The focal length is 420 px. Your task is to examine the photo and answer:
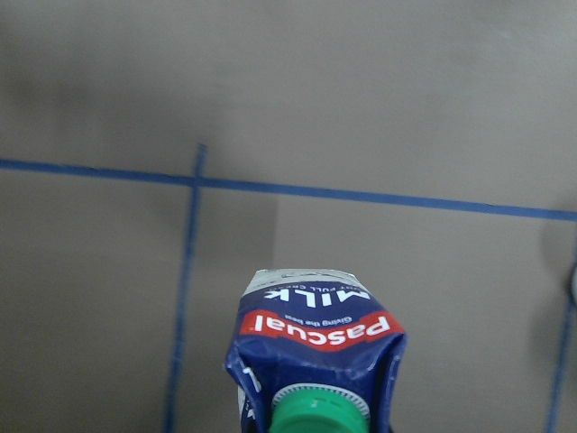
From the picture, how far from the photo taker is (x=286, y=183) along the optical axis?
16.55 inches

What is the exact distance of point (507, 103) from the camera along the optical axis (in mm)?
426

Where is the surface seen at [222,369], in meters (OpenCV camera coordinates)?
(-0.068, 0.153, 0.427)

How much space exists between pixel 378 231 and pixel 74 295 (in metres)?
0.311

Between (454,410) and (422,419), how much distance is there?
3.5cm

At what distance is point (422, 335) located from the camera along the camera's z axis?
0.434 meters

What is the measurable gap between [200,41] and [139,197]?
0.163 meters

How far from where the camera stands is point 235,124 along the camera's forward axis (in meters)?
0.415

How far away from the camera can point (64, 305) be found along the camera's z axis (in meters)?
0.417

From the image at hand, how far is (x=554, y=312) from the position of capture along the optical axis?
43.9 centimetres

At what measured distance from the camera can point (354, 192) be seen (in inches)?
16.68

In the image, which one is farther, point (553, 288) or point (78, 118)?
point (553, 288)

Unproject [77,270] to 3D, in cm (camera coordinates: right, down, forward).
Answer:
(-20.9, 5.1, 41.5)

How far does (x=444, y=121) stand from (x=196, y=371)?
356 millimetres

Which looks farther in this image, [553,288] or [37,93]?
[553,288]

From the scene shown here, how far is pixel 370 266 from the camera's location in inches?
16.86

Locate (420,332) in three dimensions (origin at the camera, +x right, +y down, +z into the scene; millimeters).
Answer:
(136, 117, 434)

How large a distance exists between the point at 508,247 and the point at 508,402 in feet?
0.541

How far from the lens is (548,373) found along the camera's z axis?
17.39 inches

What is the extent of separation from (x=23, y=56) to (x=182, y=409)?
382mm
